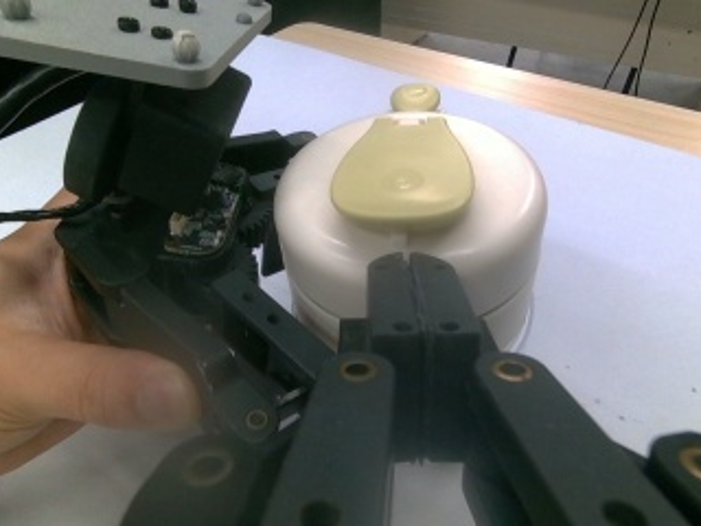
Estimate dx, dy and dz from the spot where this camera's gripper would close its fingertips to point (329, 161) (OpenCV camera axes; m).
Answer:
(-0.018, -0.034, 0.018)

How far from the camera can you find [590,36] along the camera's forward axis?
124.9 centimetres

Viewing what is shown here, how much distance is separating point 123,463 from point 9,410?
0.299 feet

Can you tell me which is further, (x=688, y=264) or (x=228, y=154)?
(x=688, y=264)

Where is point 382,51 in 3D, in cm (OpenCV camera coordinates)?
(3.5, -23.1, 51.7)

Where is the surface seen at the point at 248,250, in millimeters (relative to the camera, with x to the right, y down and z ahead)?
(-32, -4, 150)

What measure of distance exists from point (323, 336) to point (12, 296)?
9.3 centimetres

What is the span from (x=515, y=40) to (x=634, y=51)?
0.318m

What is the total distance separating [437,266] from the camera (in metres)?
0.092

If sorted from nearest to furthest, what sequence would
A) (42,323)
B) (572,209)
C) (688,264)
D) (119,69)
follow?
(119,69) → (42,323) → (688,264) → (572,209)

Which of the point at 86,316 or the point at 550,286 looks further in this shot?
the point at 550,286

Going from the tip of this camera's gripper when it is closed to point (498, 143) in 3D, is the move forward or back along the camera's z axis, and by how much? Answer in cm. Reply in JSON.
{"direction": "forward", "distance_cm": 1.9}

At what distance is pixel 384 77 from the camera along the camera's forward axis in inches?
16.75

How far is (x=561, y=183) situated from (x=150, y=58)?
10.64 inches

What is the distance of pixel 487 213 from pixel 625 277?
6.89 inches

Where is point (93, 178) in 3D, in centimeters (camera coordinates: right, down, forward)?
(-6.2, -2.0, 11.6)

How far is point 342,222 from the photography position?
0.344 feet

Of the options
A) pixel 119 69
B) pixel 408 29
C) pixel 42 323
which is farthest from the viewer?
pixel 408 29

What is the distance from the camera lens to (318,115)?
39.1cm

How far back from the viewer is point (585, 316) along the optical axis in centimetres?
23.0

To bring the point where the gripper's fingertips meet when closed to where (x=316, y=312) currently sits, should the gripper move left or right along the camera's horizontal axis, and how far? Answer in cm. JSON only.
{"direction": "left", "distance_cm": 2.1}

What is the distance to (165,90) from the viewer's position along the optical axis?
0.364 feet

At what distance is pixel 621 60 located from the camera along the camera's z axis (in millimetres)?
1242

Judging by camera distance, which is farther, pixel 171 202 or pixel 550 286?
pixel 550 286

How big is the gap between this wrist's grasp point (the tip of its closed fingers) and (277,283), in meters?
0.163

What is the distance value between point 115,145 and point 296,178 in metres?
0.044

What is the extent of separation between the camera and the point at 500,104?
1.233ft
